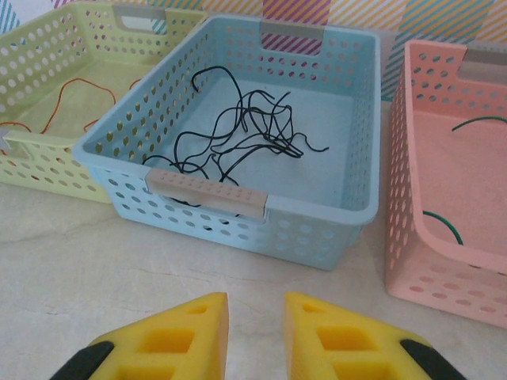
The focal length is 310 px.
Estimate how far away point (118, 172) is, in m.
0.20
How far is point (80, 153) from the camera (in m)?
0.21
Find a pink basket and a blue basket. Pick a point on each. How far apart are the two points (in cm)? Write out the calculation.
Pink basket: pixel (446, 173), depth ≈ 31.6 cm
Blue basket: pixel (296, 210), depth ≈ 18.2 cm
Gap in the image plane ≈ 17.6 cm
Depth gap = 31.6 − 18.2 = 13.4 cm
Straight-line distance = √(gap in the image plane² + depth gap²) = √(17.6² + 13.4²) = 22.1 cm
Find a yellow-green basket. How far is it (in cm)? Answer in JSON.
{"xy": [101, 43], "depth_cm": 46.8}
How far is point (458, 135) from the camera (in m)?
0.36
